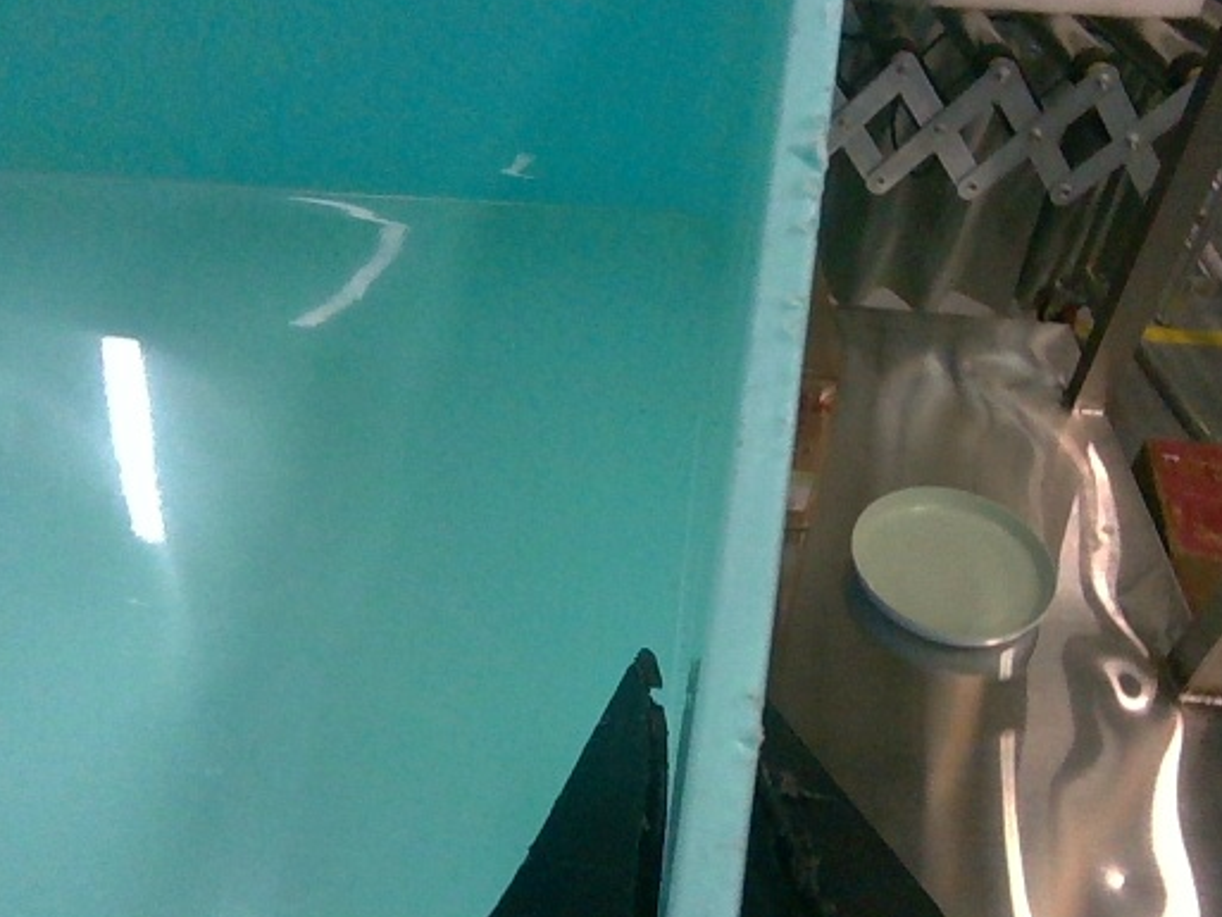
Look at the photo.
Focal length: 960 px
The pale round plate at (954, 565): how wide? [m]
Around 0.191m

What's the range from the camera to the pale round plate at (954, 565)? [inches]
Around 36.4in

